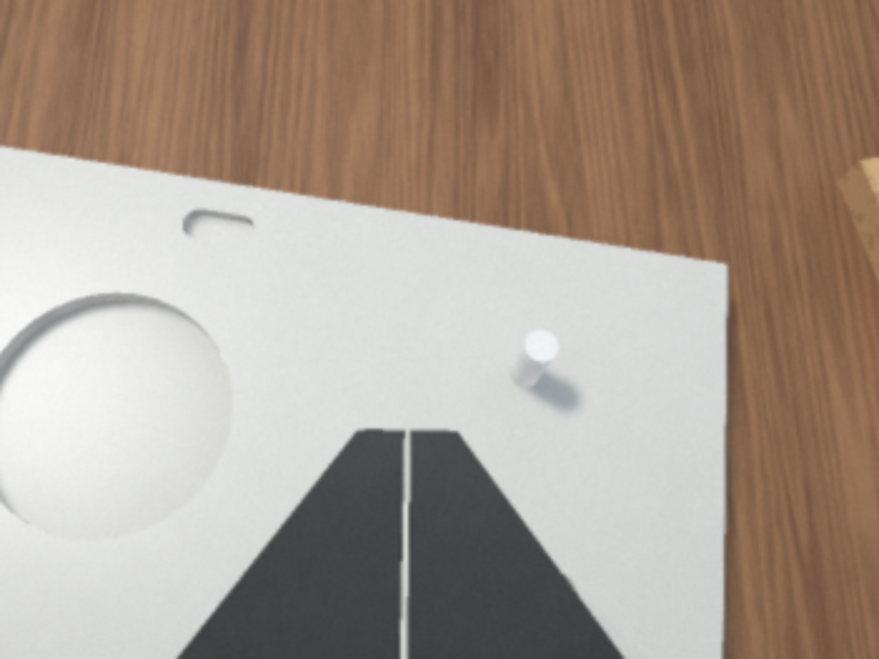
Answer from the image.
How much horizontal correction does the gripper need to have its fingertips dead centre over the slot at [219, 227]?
about 7 cm
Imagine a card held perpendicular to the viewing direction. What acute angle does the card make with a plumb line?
about 70 degrees
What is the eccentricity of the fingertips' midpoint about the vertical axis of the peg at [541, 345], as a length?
about 4 cm
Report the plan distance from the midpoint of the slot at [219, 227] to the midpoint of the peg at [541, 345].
about 8 cm
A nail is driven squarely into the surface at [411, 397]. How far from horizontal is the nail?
about 90 degrees
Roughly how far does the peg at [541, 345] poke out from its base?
about 2 cm
